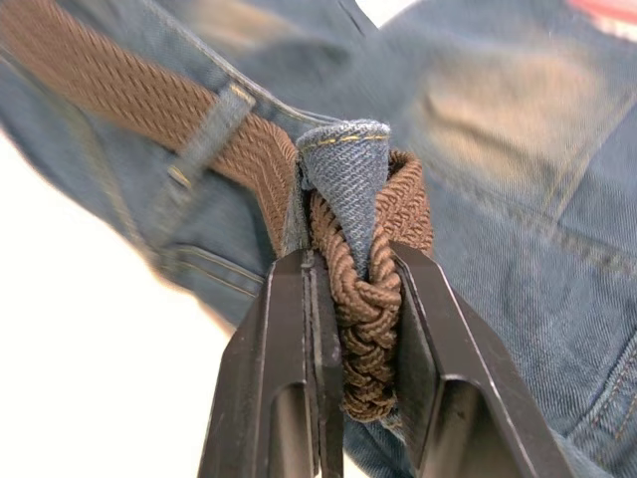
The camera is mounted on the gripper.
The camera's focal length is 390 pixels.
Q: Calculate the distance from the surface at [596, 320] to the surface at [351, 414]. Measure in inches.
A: ~5.1 inches
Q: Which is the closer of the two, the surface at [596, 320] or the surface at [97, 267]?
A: The surface at [596, 320]
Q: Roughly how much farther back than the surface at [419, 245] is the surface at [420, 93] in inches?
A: ~5.7 inches
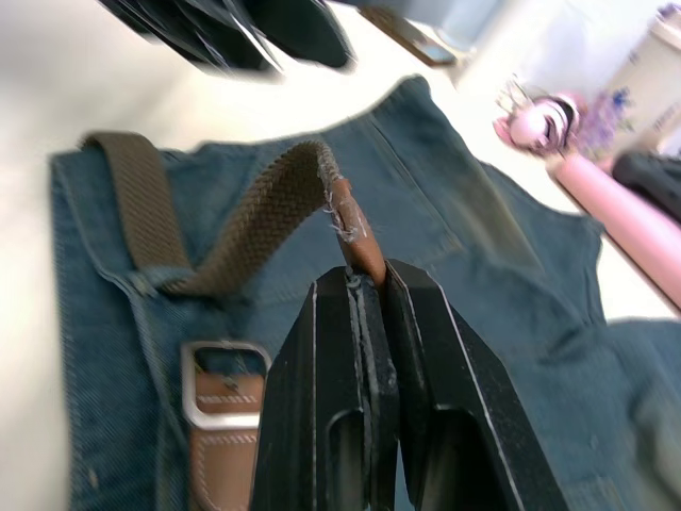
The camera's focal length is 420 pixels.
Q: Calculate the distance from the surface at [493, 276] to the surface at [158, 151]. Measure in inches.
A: ~9.3 inches
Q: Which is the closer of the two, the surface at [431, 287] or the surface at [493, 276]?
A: The surface at [431, 287]
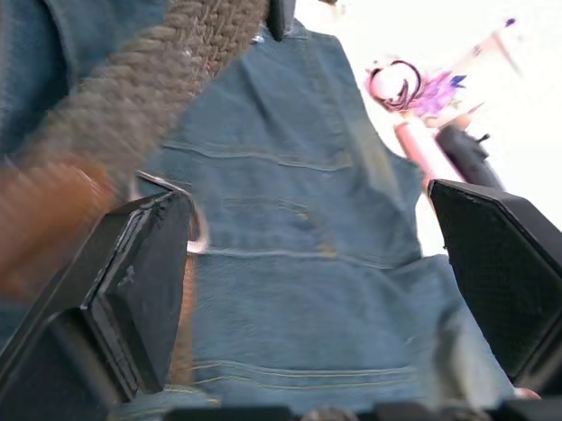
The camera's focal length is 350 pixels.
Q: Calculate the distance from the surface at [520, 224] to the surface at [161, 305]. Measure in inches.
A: ~2.9 inches
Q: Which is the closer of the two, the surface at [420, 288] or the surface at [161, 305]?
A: The surface at [161, 305]
